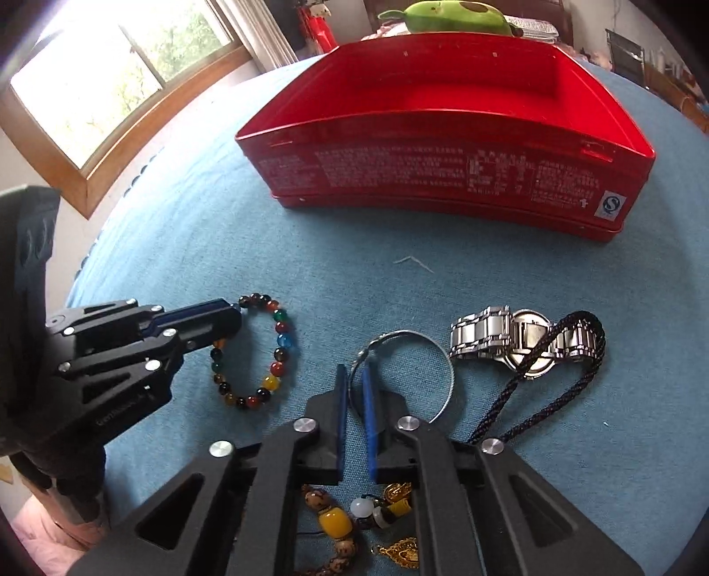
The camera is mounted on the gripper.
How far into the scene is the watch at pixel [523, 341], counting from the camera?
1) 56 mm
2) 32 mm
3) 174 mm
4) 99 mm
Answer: 4) 99 mm
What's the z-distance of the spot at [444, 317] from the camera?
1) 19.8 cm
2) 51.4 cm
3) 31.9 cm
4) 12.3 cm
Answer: 4) 12.3 cm
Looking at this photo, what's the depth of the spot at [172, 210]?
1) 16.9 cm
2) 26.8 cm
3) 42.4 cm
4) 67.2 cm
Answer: 2) 26.8 cm
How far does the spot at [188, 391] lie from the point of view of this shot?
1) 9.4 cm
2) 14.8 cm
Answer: 2) 14.8 cm
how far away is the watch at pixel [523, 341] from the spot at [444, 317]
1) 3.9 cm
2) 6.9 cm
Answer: 1) 3.9 cm
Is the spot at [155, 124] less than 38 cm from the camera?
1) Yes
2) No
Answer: 2) No
